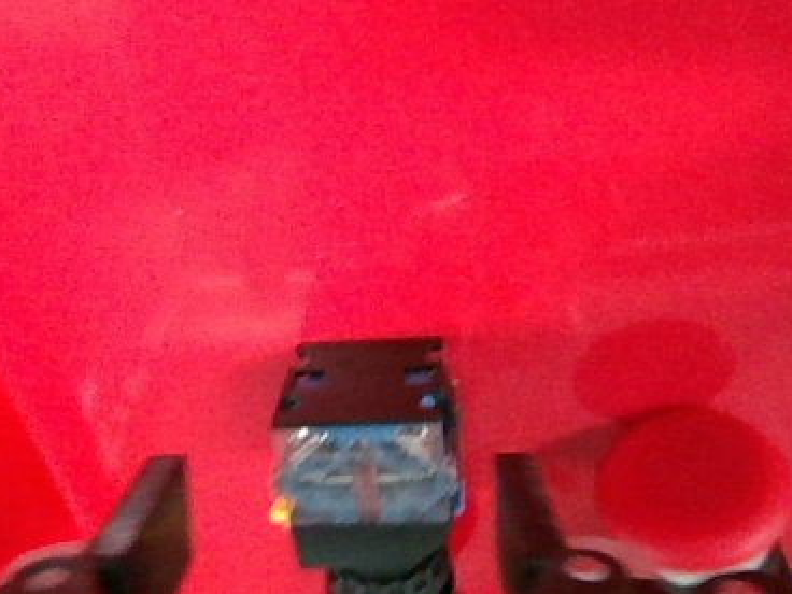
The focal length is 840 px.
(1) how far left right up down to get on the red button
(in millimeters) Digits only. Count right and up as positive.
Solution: (71, 8)
